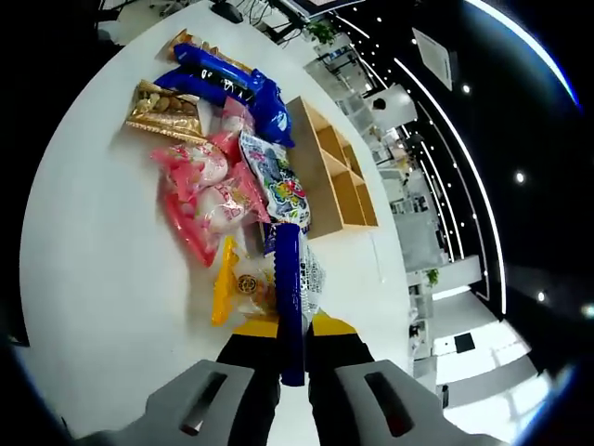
the spot at pixel (400, 321) or the spot at pixel (314, 199) in front: The spot at pixel (314, 199).
the spot at pixel (388, 163) camera range: 317.7 centimeters.
lens-to-spot at pixel (339, 165) distance: 28.0 centimeters.
line length the spot at pixel (448, 251) to the spot at pixel (187, 337): 651.7 centimeters.
